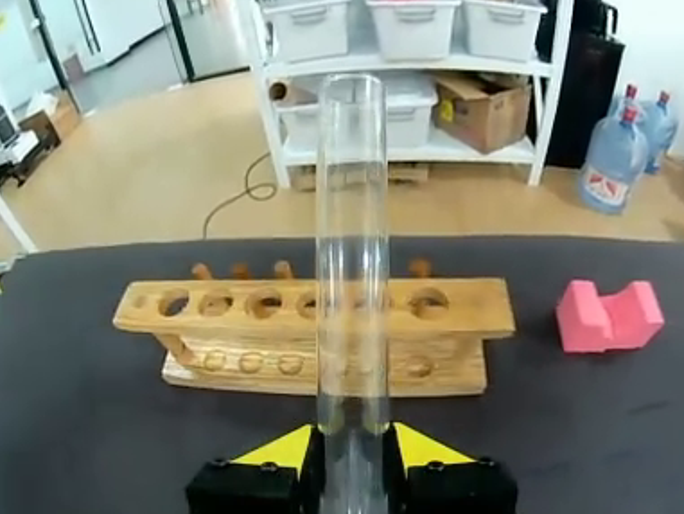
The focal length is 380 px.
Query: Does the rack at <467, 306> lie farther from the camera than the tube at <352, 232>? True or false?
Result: True
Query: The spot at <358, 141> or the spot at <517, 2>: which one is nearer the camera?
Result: spot at <358, 141>
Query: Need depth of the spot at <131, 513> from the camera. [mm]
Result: 197
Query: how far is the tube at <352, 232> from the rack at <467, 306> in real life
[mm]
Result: 110
